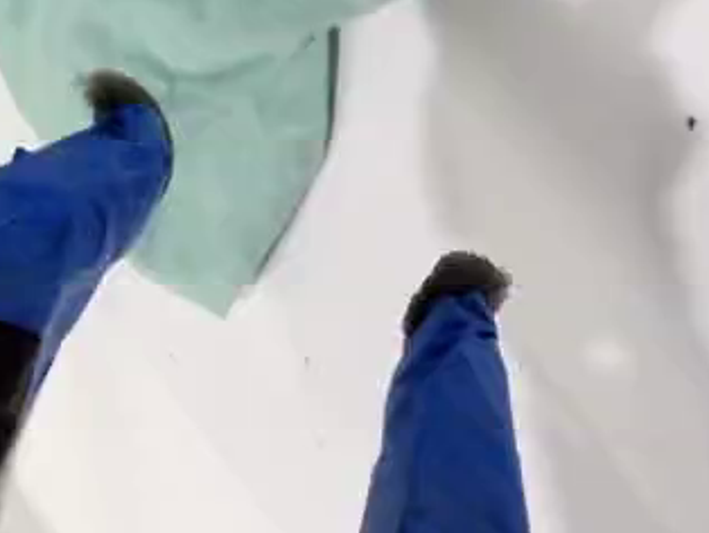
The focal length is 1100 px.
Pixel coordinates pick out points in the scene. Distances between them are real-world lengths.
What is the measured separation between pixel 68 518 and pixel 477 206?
200 mm

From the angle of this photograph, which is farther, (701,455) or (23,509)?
(23,509)

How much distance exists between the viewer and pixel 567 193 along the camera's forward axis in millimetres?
301

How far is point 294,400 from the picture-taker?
35.5 centimetres

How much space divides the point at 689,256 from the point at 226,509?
0.179 metres

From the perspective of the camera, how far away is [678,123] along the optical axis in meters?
0.281

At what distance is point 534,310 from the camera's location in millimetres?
315

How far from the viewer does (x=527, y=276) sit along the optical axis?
12.22 inches

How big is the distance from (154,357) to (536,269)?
139 mm

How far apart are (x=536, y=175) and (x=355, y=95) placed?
0.189ft

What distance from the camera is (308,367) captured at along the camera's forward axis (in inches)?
13.82

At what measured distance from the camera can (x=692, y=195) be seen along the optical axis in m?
0.285

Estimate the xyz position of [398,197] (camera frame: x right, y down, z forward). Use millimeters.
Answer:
(13, -20, 324)

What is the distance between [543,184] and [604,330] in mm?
44

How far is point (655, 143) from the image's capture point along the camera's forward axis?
28.5 centimetres

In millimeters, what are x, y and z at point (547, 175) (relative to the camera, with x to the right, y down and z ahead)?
(53, -25, 302)

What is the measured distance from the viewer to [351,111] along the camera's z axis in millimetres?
324

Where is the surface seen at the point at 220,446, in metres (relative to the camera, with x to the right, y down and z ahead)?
(-0.045, 0.061, 0.371)

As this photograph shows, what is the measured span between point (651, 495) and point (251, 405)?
132 mm
